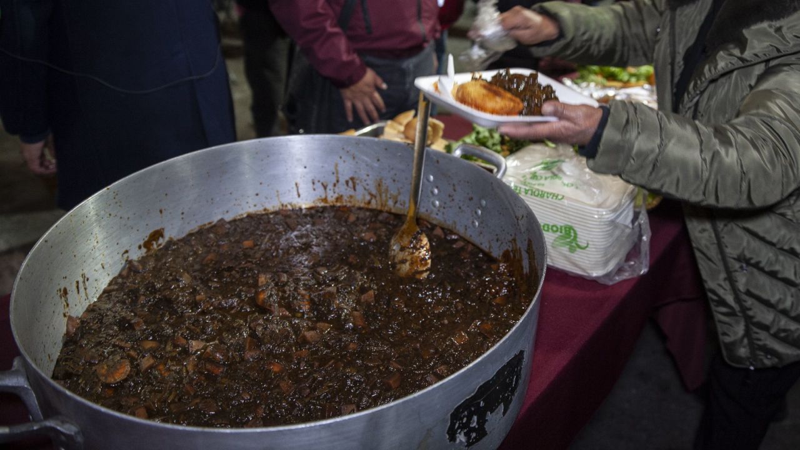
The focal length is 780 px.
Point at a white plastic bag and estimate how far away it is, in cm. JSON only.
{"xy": [582, 213], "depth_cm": 109.3}
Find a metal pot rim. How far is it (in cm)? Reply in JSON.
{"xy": [277, 427], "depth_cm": 68.4}
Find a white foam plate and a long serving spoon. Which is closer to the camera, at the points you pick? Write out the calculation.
White foam plate: at (495, 117), depth ≈ 99.1 cm
Long serving spoon: at (410, 233), depth ≈ 113.0 cm
Depths: 99.1 < 113.0
Closer: white foam plate
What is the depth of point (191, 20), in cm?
133.0
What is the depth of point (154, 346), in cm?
96.6
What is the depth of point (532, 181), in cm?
115.6
